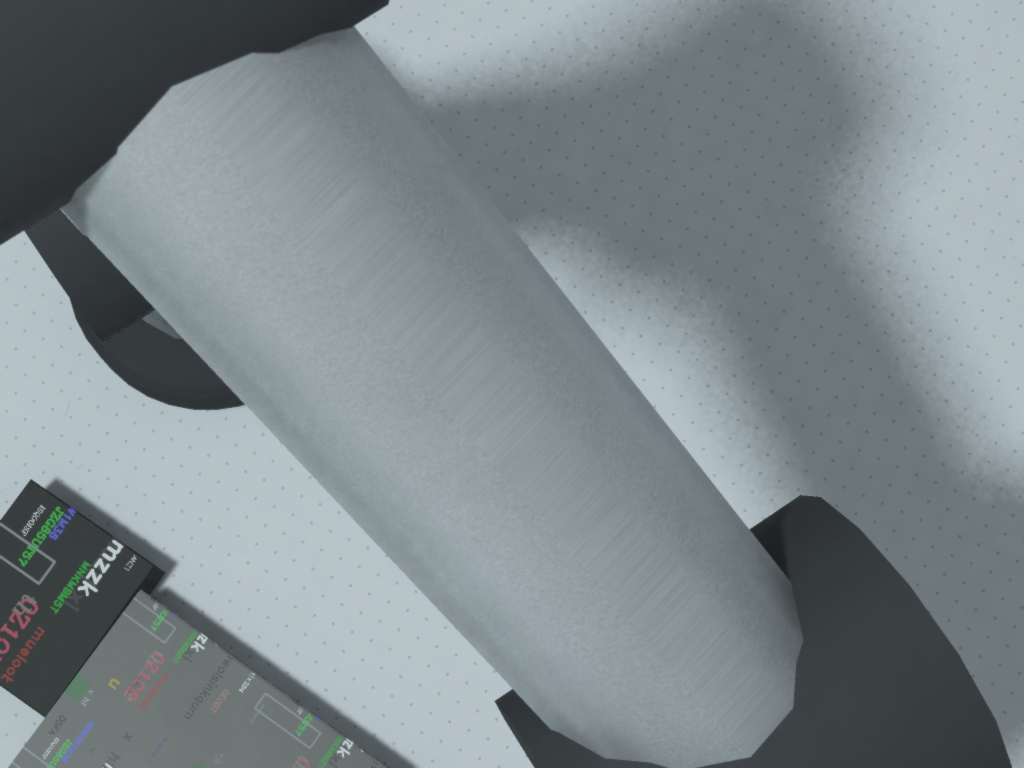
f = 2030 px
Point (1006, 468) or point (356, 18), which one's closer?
Point (356, 18)
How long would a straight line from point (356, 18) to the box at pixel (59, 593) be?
Approx. 21.4 inches
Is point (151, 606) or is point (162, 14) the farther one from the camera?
Point (151, 606)
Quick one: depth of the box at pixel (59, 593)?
Approx. 35.6 inches
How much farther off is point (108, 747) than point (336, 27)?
Approx. 18.7 inches
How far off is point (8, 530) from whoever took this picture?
Approx. 35.8 inches
